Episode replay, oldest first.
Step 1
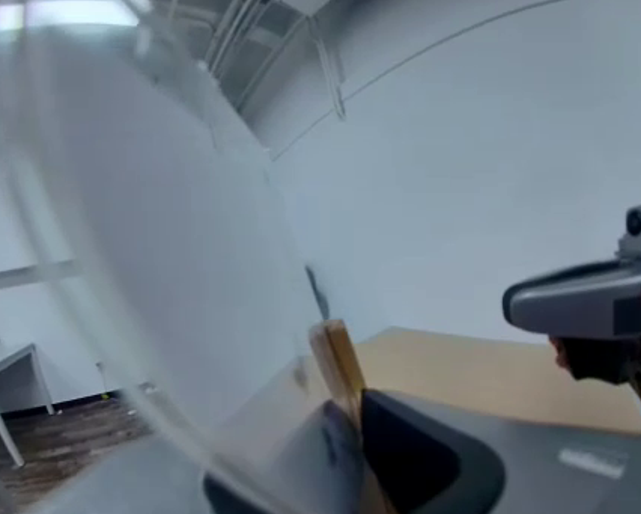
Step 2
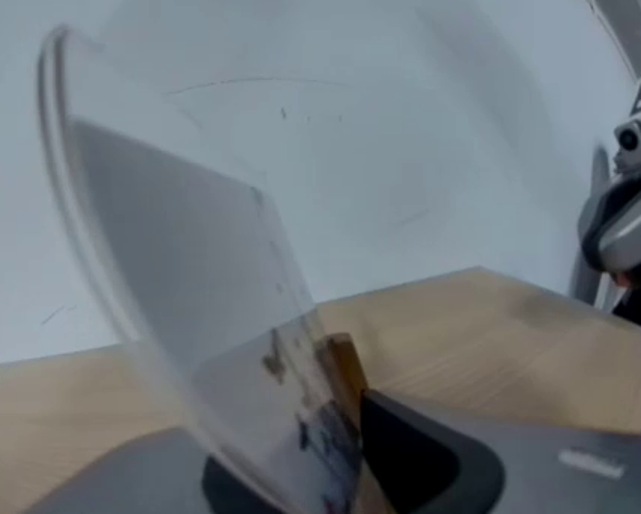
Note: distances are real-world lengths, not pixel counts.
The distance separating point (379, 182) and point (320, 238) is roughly 12.0 cm.
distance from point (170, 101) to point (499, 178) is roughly 55.8 cm
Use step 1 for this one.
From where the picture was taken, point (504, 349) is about 64.0 cm away.
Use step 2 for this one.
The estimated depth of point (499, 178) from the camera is 36.6 cm.
